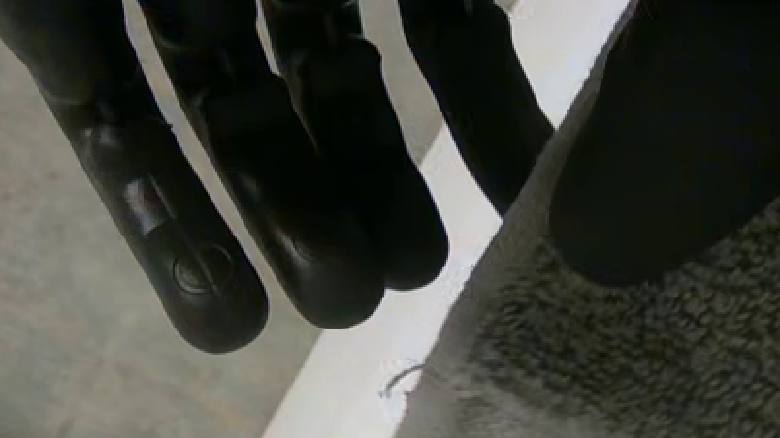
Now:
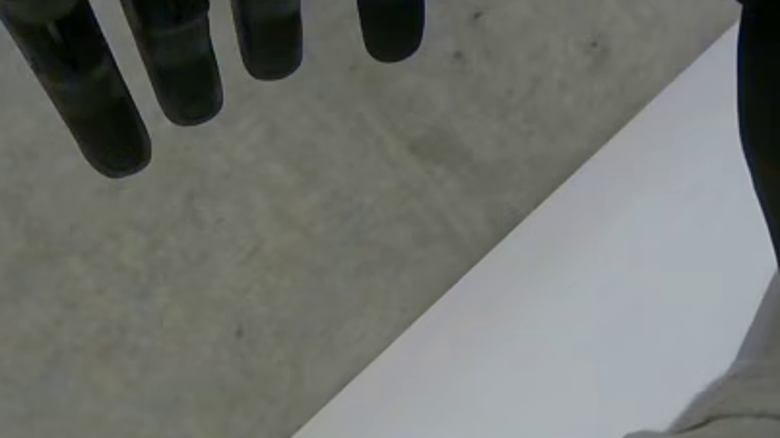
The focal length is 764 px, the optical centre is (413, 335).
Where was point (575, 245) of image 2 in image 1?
out of view
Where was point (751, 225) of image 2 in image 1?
out of view
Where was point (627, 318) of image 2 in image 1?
out of view
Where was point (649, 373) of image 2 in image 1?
out of view
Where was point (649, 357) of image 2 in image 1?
out of view
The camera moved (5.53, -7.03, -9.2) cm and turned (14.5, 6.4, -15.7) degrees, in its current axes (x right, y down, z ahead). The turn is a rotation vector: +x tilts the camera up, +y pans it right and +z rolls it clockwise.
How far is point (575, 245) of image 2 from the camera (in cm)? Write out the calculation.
Same point in image 1: out of view, so can't triangulate
Estimated depth ≈ 55.4 cm
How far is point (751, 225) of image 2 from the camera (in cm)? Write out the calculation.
Same point in image 1: out of view, so can't triangulate
Estimated depth ≈ 39.1 cm
